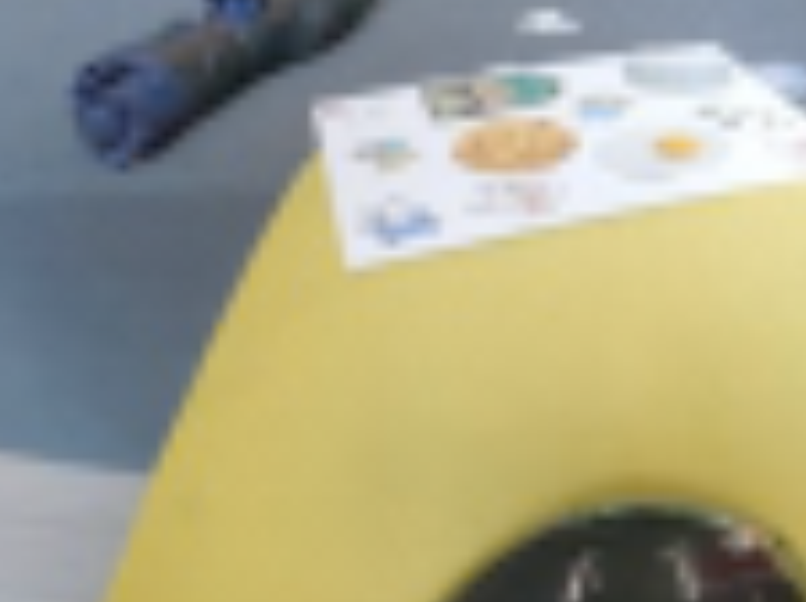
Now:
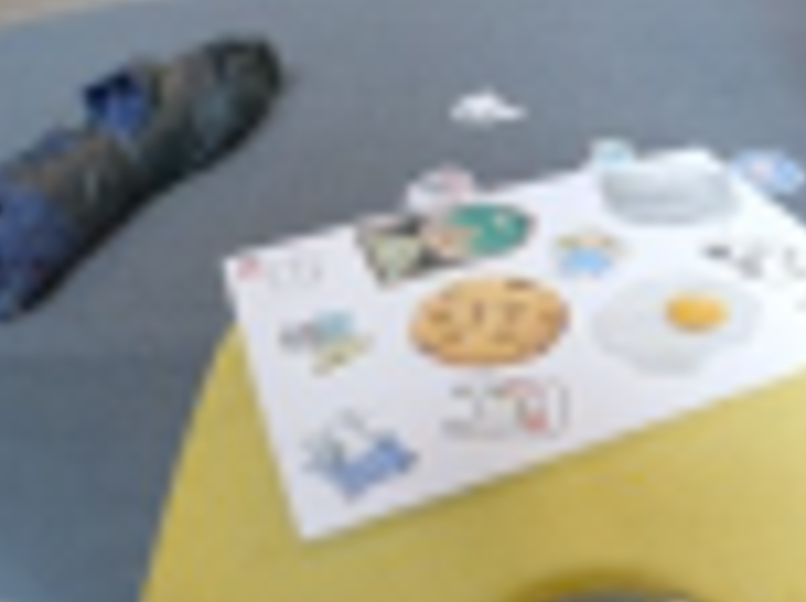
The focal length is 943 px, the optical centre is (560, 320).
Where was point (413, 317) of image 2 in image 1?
[456, 141]
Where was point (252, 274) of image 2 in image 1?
[336, 115]
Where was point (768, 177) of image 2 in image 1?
[781, 80]
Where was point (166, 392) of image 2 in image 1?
[258, 228]
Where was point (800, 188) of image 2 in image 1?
out of view
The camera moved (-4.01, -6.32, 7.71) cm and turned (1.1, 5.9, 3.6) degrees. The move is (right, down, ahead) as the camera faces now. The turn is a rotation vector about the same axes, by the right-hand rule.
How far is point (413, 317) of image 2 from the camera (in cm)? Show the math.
Match in image 1: (456, 141)
Lens distortion: small
Without the rotation = (456, 141) rotated by (-1.1, -5.9, -3.6) degrees = (346, 167)
Disparity in y = 167 − 317 = -150 px
Pixels from centre = 167 − 320 = -153 px
Depth = (focal length × move down − pixels from centre × move ahead) ÷ disparity = (943 × (-6.32) − (-153) × 7.71) ÷ (-150) = (-5959.76 − (-1179.63)) ÷ (-150) = -4780.13 ÷ (-150) = 31.9 cm
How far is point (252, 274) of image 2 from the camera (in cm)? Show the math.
Match in image 1: (336, 115)
Lens distortion: too large to triangulate
Estimated depth ≈ 33.9 cm
